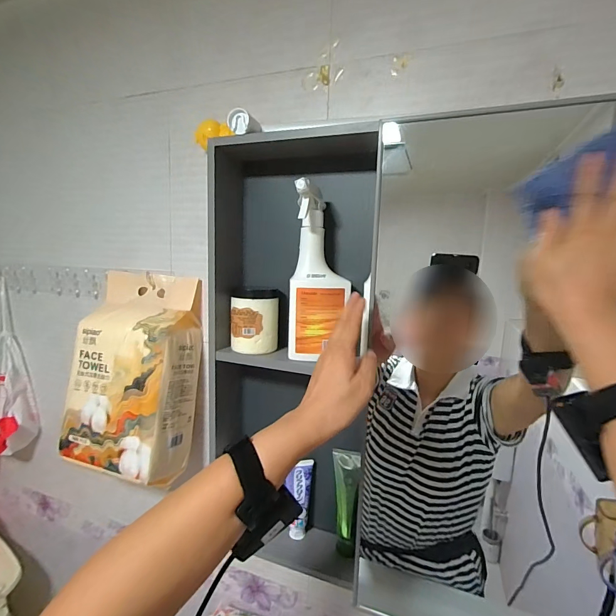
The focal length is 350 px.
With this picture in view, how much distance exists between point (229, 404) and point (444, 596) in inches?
26.92

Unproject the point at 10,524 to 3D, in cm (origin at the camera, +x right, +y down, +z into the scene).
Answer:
(-74.1, 53.8, 87.1)

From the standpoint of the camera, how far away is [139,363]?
1.879 feet

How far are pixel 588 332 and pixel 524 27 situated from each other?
1.325 ft

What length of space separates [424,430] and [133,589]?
69.6cm

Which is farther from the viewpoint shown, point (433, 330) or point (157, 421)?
point (433, 330)

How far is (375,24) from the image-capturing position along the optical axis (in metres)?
0.494

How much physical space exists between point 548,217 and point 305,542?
1.920 ft

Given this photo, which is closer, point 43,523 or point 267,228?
point 267,228

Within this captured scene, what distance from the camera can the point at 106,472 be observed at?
0.600m

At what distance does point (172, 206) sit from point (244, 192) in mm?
160

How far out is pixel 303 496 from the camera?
57.0 centimetres

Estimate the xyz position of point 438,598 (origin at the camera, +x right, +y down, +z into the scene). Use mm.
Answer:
(297, 663, 798)

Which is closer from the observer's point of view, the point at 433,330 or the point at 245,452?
the point at 245,452

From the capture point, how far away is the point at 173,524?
263mm

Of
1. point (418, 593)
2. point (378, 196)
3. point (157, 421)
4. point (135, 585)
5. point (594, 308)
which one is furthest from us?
point (418, 593)

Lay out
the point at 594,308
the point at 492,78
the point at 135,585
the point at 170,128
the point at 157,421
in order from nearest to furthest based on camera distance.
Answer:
1. the point at 135,585
2. the point at 594,308
3. the point at 492,78
4. the point at 157,421
5. the point at 170,128

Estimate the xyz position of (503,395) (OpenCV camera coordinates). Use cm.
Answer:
(37.9, 17.0, 67.9)

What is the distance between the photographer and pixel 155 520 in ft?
0.872

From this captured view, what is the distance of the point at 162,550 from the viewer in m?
0.250

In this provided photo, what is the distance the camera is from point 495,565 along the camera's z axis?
181.8 centimetres

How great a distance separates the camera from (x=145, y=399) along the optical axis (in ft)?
1.838

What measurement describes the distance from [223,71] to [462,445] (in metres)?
0.860
